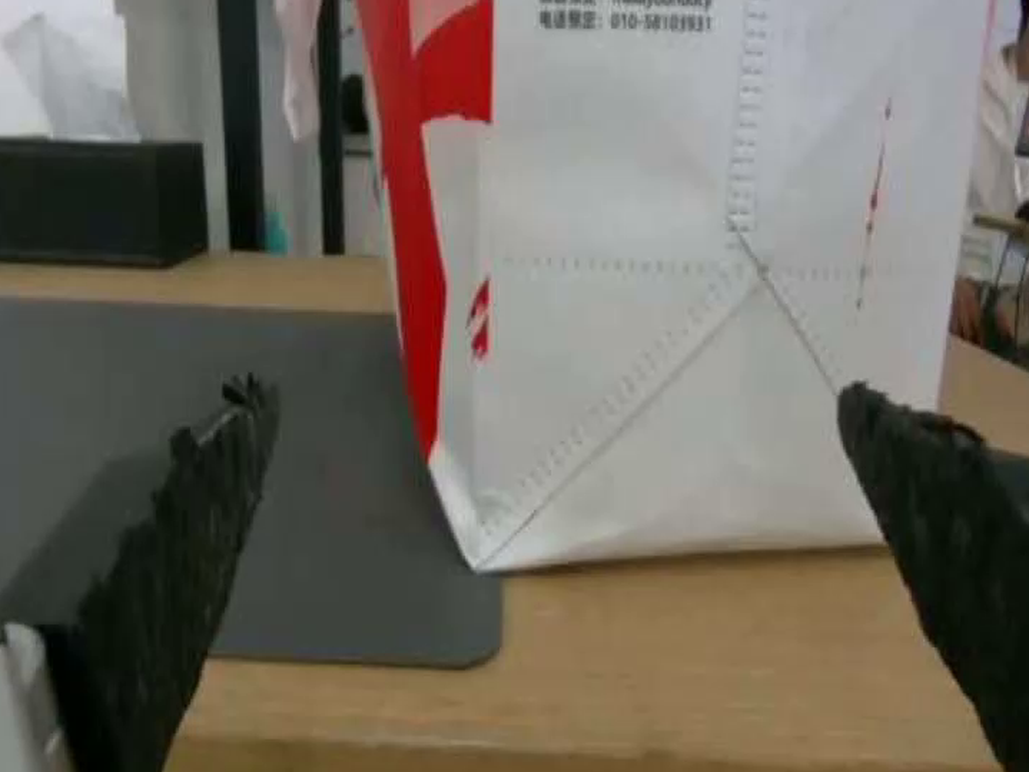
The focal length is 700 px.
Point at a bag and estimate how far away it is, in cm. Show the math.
Position in the image: (671, 248)
Endpoints: (391, 232), (961, 232)
Apparent size = 961 − 391 = 570 px
Physical size ≈ 21.1 cm
Depth = focal length × physical size / apparent size = 700 × 21.1 / 570 = 25.9 cm
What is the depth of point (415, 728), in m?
0.195
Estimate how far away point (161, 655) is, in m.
0.092
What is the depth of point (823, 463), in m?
0.260
